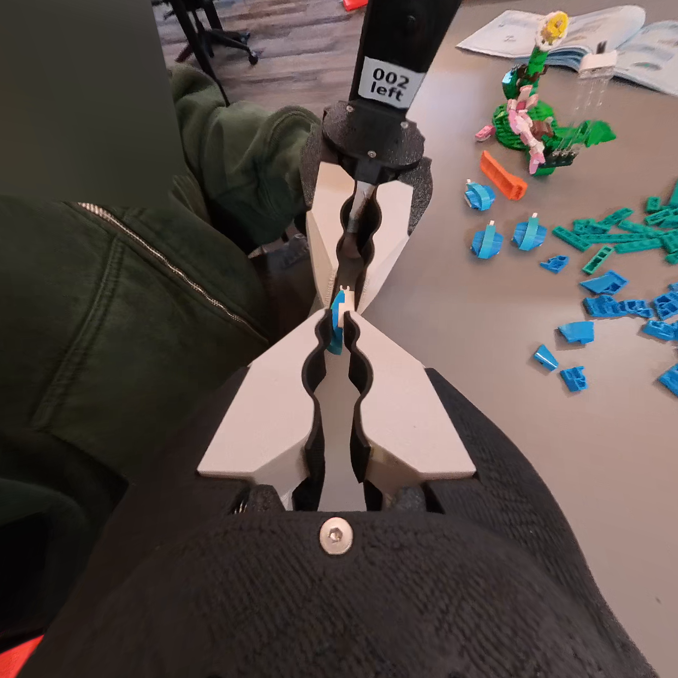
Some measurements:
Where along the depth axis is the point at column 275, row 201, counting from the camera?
30 cm

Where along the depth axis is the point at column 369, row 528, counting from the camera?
5 cm

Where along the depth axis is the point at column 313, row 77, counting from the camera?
196 cm

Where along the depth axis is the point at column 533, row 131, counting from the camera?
25 cm

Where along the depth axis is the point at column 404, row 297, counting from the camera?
26 cm

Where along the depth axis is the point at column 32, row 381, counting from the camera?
15 cm

